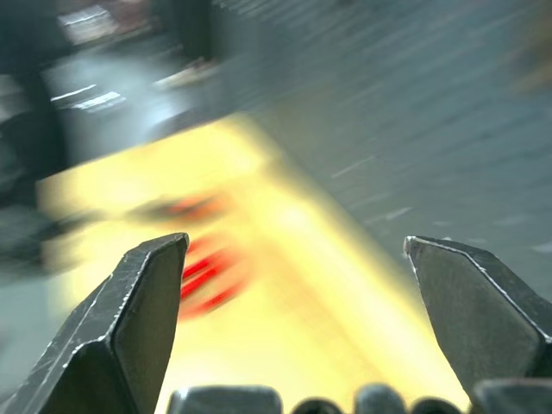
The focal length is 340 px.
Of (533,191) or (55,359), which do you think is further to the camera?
(533,191)

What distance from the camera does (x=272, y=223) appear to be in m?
0.401

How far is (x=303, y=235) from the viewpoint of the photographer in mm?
384

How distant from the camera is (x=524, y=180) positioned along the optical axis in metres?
0.188

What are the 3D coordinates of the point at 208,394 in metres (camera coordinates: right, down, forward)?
(-0.010, 0.030, 0.055)

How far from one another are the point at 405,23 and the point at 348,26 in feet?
0.180

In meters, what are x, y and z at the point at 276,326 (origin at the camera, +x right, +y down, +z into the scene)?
(0.003, 0.104, 0.298)

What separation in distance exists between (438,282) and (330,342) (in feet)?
0.708

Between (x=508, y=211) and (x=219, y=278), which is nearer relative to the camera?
(x=508, y=211)

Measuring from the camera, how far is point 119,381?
0.061 metres

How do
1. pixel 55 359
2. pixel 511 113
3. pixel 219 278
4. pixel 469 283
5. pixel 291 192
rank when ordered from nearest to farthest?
pixel 55 359 → pixel 469 283 → pixel 511 113 → pixel 219 278 → pixel 291 192

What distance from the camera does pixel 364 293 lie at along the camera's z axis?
12.60 inches

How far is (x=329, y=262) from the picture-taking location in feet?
1.153

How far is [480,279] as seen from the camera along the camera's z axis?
2.90 inches

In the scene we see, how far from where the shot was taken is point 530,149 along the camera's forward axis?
180 millimetres

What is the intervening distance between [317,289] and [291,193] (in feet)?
0.490

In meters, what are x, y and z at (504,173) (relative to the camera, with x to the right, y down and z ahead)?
(0.134, -0.019, 0.196)

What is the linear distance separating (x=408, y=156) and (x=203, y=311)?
0.722ft

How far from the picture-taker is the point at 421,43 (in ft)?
0.691

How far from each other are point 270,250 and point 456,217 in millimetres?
190

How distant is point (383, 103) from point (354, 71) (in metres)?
0.037

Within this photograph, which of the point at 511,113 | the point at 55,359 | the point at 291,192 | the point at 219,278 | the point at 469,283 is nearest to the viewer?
the point at 55,359

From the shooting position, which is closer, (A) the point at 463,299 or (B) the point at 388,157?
(A) the point at 463,299
